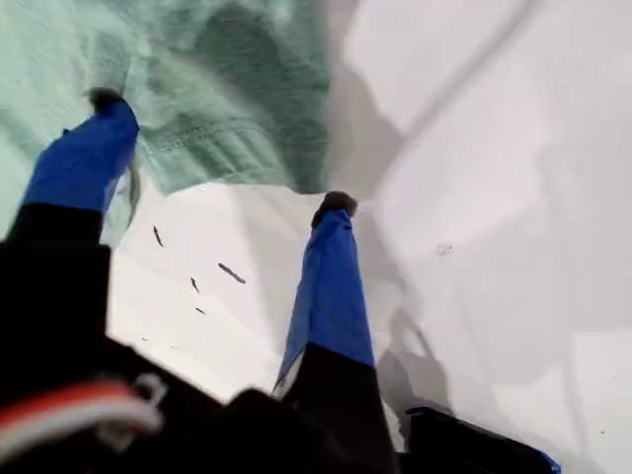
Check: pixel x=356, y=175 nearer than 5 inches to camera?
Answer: no
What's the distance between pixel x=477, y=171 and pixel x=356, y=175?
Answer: about 1.6 inches
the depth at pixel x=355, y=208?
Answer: about 7.0 inches
